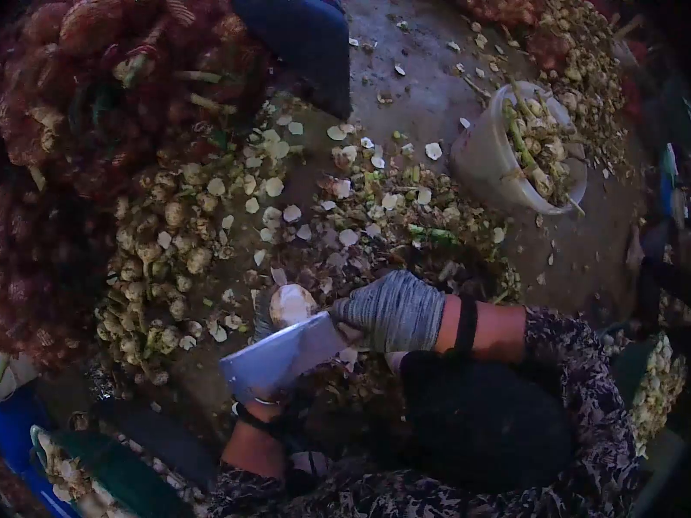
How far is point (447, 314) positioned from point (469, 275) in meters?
0.317

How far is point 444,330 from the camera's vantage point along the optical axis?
0.894ft

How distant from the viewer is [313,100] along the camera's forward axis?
1.829 ft

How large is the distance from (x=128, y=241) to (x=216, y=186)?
0.230 m

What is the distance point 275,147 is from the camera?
21.63 inches

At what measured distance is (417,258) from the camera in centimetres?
52.8

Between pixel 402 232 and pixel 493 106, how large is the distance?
1.049ft

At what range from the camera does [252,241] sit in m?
0.565

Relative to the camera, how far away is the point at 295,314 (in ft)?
0.953

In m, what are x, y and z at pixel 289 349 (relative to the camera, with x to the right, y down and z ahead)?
(-0.059, 0.097, 0.266)

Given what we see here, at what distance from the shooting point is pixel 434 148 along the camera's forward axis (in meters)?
0.585

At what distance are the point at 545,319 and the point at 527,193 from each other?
23.7cm

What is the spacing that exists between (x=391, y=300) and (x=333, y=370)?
14.51 inches

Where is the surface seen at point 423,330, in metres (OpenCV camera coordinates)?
(0.085, 0.076, 0.270)

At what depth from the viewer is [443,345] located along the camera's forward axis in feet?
0.894

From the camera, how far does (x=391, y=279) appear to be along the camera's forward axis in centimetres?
29.4

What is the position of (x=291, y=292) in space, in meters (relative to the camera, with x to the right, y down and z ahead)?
(-0.061, 0.038, 0.299)

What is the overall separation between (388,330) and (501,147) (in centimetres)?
35.1
